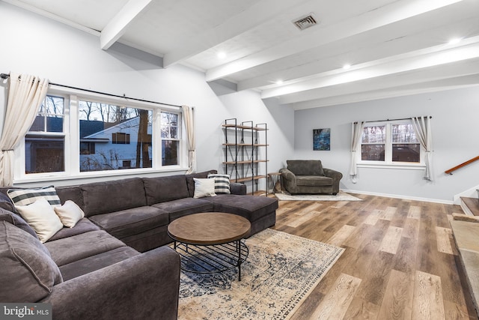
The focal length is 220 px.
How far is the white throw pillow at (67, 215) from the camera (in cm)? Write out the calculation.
Edge pixels: (58, 205), (72, 227)
Actual span ≈ 26.3 cm
Span in the image = sqrt((72 - 58)^2 + (227 - 205)^2) = 26 px
Depth = focal length * actual span / span in the image = 220 * 26.3 / 26 = 222.5 cm
